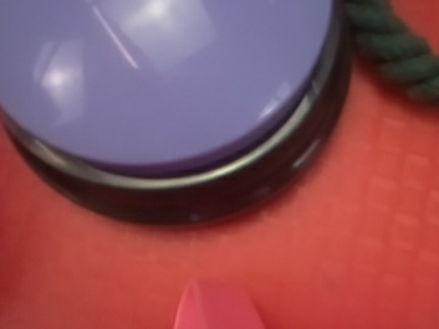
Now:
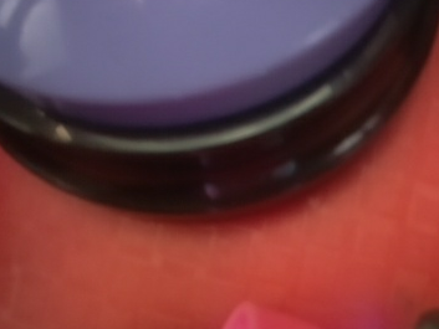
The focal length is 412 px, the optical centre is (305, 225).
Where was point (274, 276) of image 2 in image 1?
[236, 266]
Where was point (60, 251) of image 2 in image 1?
[82, 251]
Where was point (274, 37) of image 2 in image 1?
[229, 121]
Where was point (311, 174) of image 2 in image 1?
[260, 196]
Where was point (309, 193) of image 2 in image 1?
[260, 207]
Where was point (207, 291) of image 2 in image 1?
[189, 278]
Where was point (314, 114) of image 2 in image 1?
[257, 161]
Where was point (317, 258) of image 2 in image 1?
[267, 254]
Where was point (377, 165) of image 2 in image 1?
[309, 187]
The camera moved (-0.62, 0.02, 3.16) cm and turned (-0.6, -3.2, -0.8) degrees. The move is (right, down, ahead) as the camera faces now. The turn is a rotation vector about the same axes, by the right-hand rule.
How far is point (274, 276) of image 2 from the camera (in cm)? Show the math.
In image 1: (236, 266)
Lens distortion: small
Without the rotation = (236, 266) rotated by (0.6, 3.2, 0.8) degrees = (259, 261)
Shift in x = 259 - 274 = -15 px
Pixels from centre = 259 - 305 = -46 px
Depth = (focal length · move right - pixels from centre · move ahead) / shift = (412 · (-0.62) - (-46) · 3.16) / (-15) = (-255.44 - (-145.36)) / (-15) = -110.08 / (-15) = 7.3 cm
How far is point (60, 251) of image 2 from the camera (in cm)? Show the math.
In image 1: (82, 251)
Lens distortion: too large to triangulate
Depth by eye ≈ 7.1 cm
